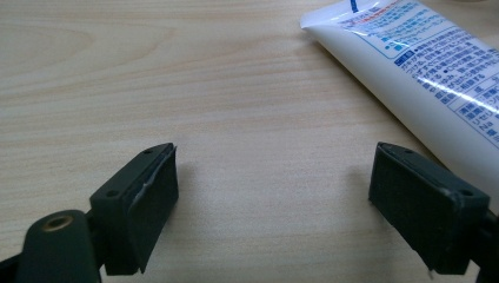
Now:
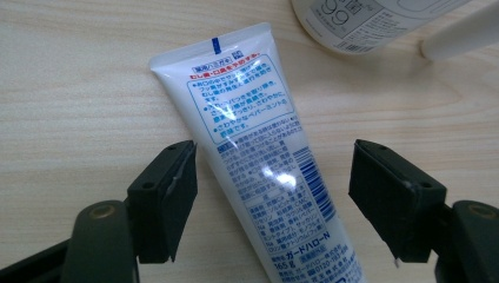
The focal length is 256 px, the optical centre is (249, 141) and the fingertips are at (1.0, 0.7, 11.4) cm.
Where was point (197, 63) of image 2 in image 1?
[339, 19]
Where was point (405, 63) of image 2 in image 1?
out of view
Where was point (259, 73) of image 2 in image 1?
[407, 9]
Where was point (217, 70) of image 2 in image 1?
[361, 20]
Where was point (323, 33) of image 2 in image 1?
out of view
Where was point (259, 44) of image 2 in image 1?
out of view
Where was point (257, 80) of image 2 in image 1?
[408, 13]
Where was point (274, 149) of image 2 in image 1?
[463, 49]
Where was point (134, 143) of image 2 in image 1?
[293, 93]
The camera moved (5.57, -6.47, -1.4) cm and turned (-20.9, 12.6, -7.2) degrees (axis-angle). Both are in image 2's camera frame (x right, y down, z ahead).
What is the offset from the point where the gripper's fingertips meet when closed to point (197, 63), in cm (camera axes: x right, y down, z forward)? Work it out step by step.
In image 1: (339, 19)
Lens distortion: small
Corrected for the turn = (339, 19) rotated by (20.9, -12.6, 7.2) degrees = (319, -99)
Shift in y = -99 - 63 = -162 px
Pixels from centre = -99 - 141 = -240 px
Depth = (focal length * move down - pixels from centre * move ahead) / shift = (256 * (-6.47) - (-240) * (-1.4)) / (-162) = (-1656.32 - 336) / (-162) = -1992.32 / (-162) = 12.3 cm
Right of the camera = (x - centre x) * depth / focal length = (197 - 249) * 12.3 / 256 = -2.5 cm
Down from the camera = (y - centre y) * depth / focal length = (63 - 141) * 12.3 / 256 = -3.7 cm
Offset = (right, down, depth) - fingertips = (-2.5, -3.7, 12.3) - (1.0, 0.7, 11.4) = (-3.5, -4.4, 0.9) cm
Between the fingers? no
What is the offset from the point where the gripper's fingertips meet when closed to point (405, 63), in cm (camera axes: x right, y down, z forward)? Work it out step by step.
In image 1: out of view, so can't triangulate
Estimated depth ~ 15.9 cm
Right of the camera = (x - centre x) * depth / focal length = (405 - 249) * 15.9 / 256 = 9.7 cm
Down from the camera = (y - centre y) * depth / focal length = (63 - 141) * 15.9 / 256 = -4.8 cm
Offset = (right, down, depth) - fingertips = (9.7, -4.8, 15.9) - (1.0, 0.7, 11.4) = (8.7, -5.5, 4.5) cm
Between the fingers? no
